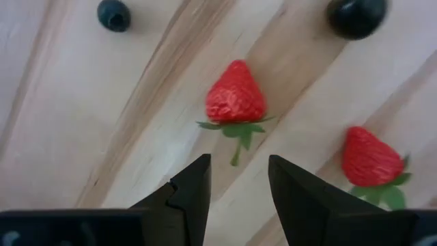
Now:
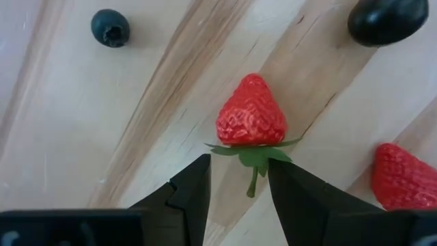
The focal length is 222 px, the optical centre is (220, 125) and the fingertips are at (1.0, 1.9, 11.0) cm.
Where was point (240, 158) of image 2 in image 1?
[225, 132]
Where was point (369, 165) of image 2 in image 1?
[340, 145]
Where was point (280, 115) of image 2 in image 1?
[259, 96]
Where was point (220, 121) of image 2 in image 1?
[208, 100]
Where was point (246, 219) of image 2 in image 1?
[232, 189]
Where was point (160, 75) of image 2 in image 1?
[157, 59]
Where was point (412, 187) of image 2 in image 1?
[371, 163]
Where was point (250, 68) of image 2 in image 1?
[237, 55]
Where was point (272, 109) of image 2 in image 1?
[252, 90]
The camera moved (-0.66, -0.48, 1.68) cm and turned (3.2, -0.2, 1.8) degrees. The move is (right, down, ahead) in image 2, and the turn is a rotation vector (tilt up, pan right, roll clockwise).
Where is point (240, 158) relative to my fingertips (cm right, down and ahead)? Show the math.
In image 1: (225, 132)
Lens distortion: small
With the camera's turn undone = (225, 132) rotated by (-3.2, 0.2, -1.8) degrees = (226, 144)
Shift in x = 226 - 240 = -14 px
Pixels from centre = 226 - 220 = 6 px
Depth = (focal length × move right - pixels from centre × move ahead) / shift = (222 × (-0.66) - 6 × 1.68) / (-14) = (-146.52 - 10.08) / (-14) = -156.6 / (-14) = 11.2 cm
Right of the camera = (x - centre x) × depth / focal length = (240 - 220) × 11.2 / 222 = 1.0 cm
Down from the camera = (y - centre y) × depth / focal length = (158 - 125) × 11.2 / 222 = 1.7 cm
Offset = (right, down, depth) - fingertips = (1.0, 1.7, 11.2) - (1.0, 1.9, 11.0) = (0.0, -0.2, 0.2) cm
Between the fingers? yes
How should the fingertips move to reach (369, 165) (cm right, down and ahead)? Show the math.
In image 1: (340, 145)
Lens distortion: small
With the camera's turn undone = (340, 145) rotated by (-3.2, 0.2, -1.8) degrees = (343, 154)
Shift in x = 343 - 369 = -26 px
Pixels from centre = 343 - 220 = 123 px
Depth = (focal length × move right - pixels from centre × move ahead) / shift = (222 × (-0.66) - 123 × 1.68) / (-26) = (-146.52 - 206.64) / (-26) = -353.16 / (-26) = 13.6 cm
Right of the camera = (x - centre x) × depth / focal length = (369 - 220) × 13.6 / 222 = 9.1 cm
Down from the camera = (y - centre y) × depth / focal length = (165 - 125) × 13.6 / 222 = 2.5 cm
Offset = (right, down, depth) - fingertips = (9.1, 2.5, 13.6) - (1.0, 1.9, 11.0) = (8.1, 0.6, 2.6) cm
Between the fingers? no
